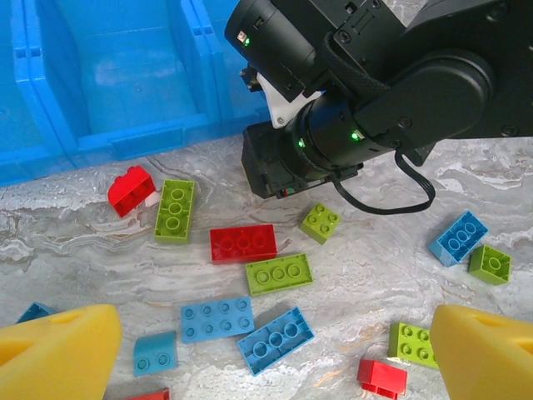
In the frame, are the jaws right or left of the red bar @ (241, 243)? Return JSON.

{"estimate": "right"}

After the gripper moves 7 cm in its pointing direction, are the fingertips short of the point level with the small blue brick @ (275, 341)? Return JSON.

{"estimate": true}

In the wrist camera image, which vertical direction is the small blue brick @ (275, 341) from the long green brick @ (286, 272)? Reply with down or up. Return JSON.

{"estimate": "down"}

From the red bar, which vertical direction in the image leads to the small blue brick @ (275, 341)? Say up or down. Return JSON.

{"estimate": "down"}

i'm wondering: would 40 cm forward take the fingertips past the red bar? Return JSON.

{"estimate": true}

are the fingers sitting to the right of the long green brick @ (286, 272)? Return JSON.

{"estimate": false}

